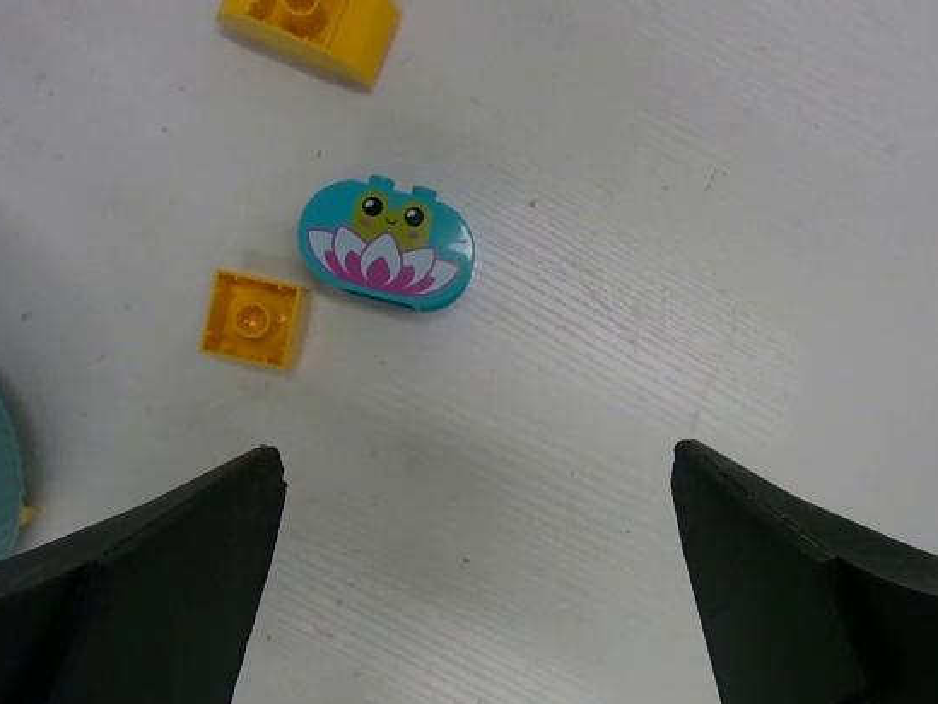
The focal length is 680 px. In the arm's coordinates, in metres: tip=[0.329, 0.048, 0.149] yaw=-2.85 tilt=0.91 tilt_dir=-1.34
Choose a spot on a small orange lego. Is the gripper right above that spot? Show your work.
Small orange lego: at (255, 313)
Going straight down, the gripper lands at: (465, 433)
Offset right in the picture ≈ -0.078 m
Offset up in the picture ≈ 0.046 m
Picture right, in the arm's axes = (cos(yaw), sin(yaw)) = (cos(-2.85), sin(-2.85)) = (-0.958, -0.287)
Picture up, in the arm's axes = (-sin(yaw), cos(yaw)) = (0.287, -0.958)
Move = offset right × picture right + offset up × picture up = -0.078 × (-0.958, -0.287) + 0.046 × (0.287, -0.958) = (0.088, -0.022) m
Goal = tip + move = (0.329, 0.048) + (0.088, -0.022) = (0.417, 0.026) m
Distance to move = √(0.088² + (-0.022)²) = 0.091 m
Lined up (within 0.02 m)? 0.091 ≥ 0.02, so no
